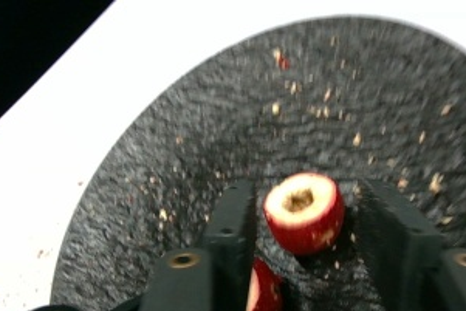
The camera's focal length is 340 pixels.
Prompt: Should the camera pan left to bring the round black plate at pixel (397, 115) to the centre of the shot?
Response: No

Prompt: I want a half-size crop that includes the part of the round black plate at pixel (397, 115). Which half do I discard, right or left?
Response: Left

